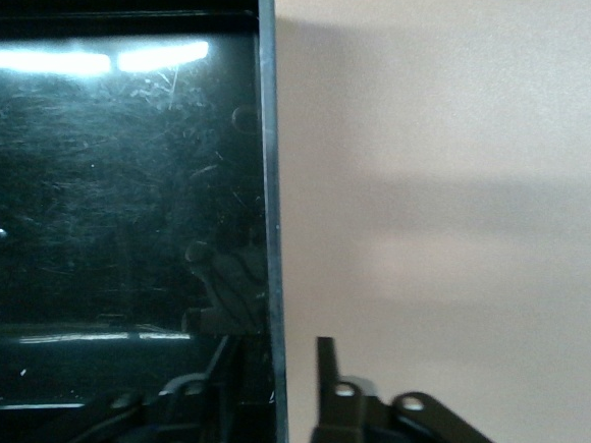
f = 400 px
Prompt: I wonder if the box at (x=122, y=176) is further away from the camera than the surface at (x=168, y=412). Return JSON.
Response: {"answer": true}

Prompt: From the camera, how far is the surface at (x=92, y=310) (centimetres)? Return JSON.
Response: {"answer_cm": 21.5}

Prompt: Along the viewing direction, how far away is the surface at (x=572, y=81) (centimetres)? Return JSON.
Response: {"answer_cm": 18.5}

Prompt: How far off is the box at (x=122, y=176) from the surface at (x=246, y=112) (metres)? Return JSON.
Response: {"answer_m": 0.070}

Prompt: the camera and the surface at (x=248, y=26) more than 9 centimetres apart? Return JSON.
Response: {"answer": true}

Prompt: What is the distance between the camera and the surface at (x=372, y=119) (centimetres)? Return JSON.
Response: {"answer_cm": 19.2}

